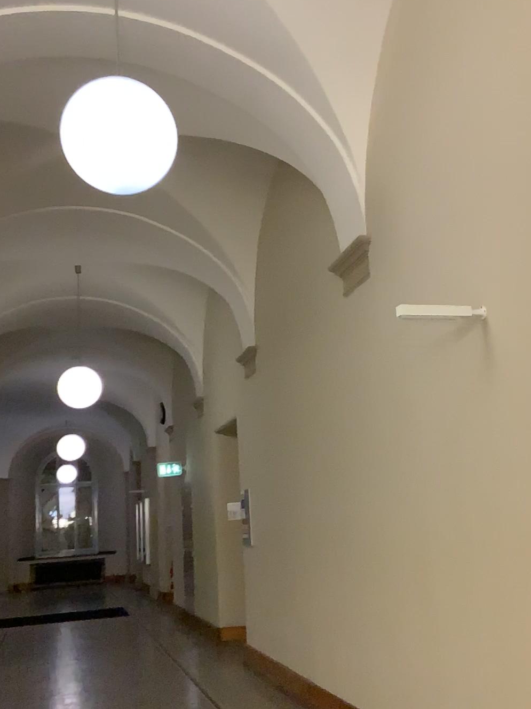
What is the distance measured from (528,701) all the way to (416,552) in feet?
3.92

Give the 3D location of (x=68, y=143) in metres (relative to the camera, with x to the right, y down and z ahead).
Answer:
(-0.82, -0.88, 3.61)

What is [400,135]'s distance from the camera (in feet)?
16.2

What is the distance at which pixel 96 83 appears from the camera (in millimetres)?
3563

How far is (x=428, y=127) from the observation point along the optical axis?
4588mm

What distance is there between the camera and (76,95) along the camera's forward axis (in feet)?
11.8

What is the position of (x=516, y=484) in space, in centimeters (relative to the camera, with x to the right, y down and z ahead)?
(112, 58, 375)

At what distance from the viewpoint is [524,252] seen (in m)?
3.66

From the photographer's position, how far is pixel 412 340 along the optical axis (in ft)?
15.9

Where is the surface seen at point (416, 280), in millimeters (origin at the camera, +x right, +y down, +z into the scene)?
(852, -419, 4756)

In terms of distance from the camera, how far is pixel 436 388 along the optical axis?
453 centimetres

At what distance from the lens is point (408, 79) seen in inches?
191

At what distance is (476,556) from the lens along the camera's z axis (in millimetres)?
4113
